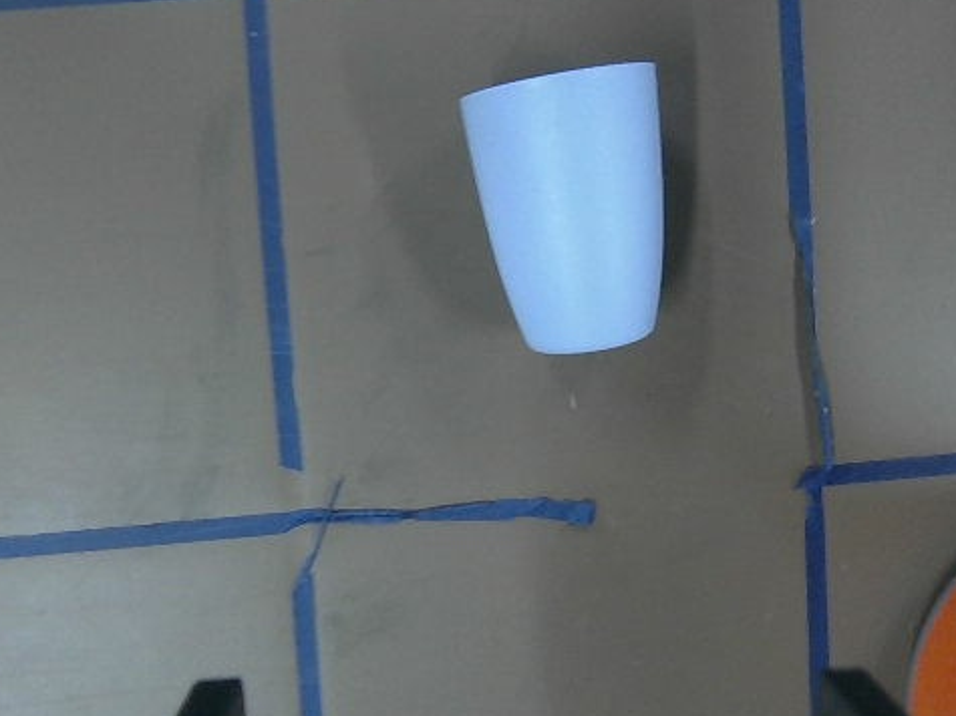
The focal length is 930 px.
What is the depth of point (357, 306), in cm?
41.9
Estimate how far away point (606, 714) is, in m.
0.44
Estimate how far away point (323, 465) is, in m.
0.42
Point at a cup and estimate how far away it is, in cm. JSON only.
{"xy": [564, 145], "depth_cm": 35.1}
